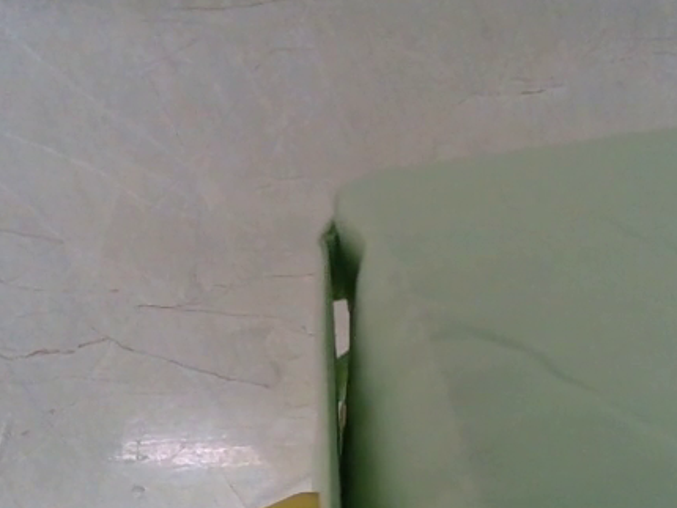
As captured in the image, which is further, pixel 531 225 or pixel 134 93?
pixel 531 225

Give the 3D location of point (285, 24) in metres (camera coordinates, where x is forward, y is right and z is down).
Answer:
(0.205, -0.017, -0.074)

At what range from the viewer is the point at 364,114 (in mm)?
215

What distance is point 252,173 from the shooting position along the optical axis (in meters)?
0.212

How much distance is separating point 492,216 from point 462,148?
0.027 meters

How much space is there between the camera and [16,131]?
0.196m

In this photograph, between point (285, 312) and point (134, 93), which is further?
point (285, 312)

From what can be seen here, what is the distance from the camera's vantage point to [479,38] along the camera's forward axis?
218 mm

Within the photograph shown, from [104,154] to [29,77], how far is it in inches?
1.23

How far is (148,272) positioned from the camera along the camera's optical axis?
212 mm

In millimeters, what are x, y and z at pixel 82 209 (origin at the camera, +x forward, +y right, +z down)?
(204, -84, -14)

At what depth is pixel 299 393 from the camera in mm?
231

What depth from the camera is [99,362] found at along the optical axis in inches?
8.44

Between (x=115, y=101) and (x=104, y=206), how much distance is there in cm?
3.4

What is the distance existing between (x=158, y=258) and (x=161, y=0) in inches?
3.23

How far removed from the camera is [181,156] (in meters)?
0.207
